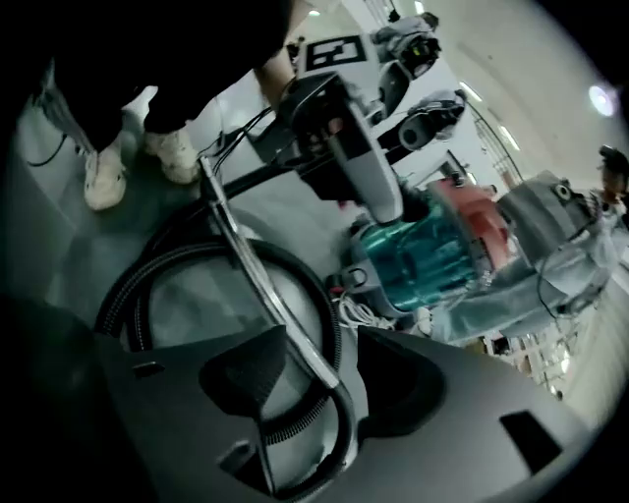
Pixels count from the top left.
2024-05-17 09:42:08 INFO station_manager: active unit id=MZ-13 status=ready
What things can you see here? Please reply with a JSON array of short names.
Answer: ["metal tube", "black flexible hose", "teal translucent container", "pale shoes", "person's legs", "robotic gripper", "black and white marker", "cables", "ceiling lights"]
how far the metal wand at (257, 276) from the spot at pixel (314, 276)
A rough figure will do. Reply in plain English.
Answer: A string stretched from the metal wand at (257, 276) to the spot at pixel (314, 276) would measure 14 cm.
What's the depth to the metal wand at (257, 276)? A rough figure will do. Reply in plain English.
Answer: From where the picture was taken, the metal wand at (257, 276) is about 23 cm away.
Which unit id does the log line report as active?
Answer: The log line gives the active unit id as MZ-13.
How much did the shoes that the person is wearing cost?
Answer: Can't tell from the photo.
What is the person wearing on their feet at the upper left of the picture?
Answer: They are wearing a pair of pale, off-white shoes.
